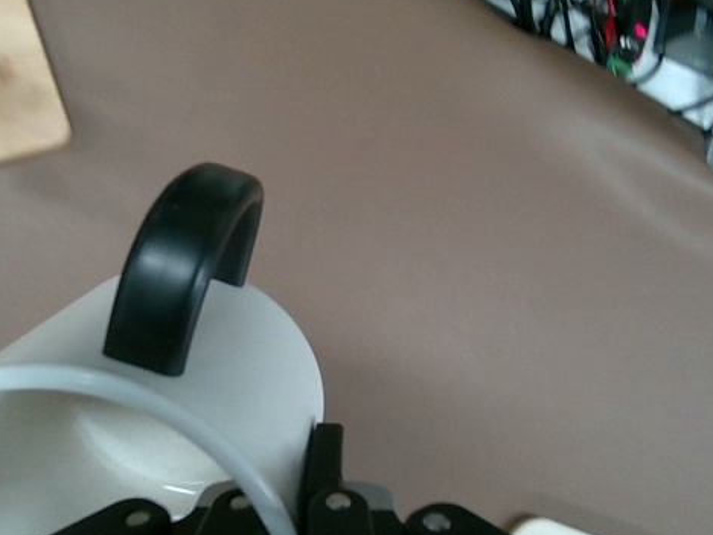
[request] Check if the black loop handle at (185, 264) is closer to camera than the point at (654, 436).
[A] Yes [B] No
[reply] A
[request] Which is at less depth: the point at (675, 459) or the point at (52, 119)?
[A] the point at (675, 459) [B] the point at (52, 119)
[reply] B
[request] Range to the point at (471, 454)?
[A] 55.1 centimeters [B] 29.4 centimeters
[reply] A
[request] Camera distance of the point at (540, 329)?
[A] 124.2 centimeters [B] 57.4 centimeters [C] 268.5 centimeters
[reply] B
